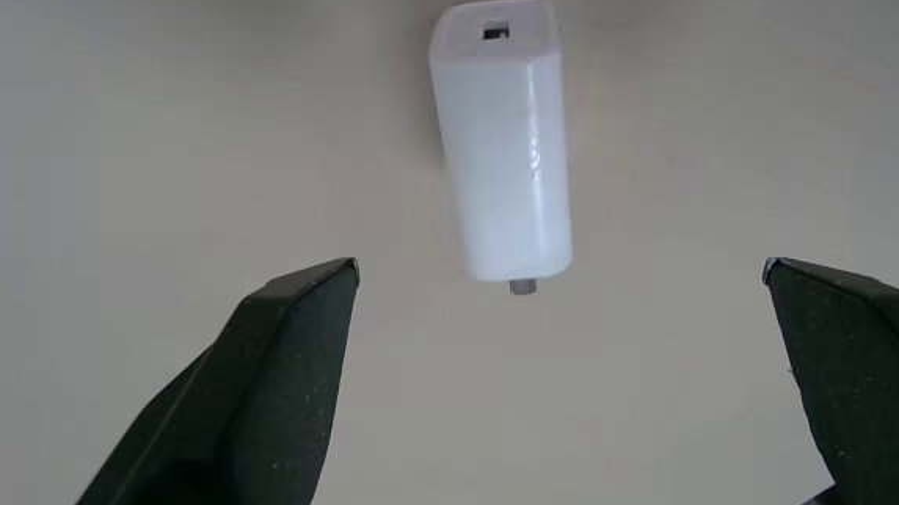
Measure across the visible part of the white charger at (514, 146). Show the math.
Real span ≈ 2.4 cm
Edge pixels: (444, 152), (563, 142)
Span in the image = √((563 - 444)² + (152 - 142)²) = 119 px
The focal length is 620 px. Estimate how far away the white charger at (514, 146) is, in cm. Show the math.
Distance = focal length × real span / span in the image = 620 × 2.4 / 119 = 12.5 cm
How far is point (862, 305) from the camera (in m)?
0.077
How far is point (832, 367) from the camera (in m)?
0.083
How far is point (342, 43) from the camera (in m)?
0.132
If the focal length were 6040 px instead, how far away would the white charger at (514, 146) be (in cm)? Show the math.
Distance = focal length × real span / span in the image = 6040 × 2.4 / 119 = 121.8 cm
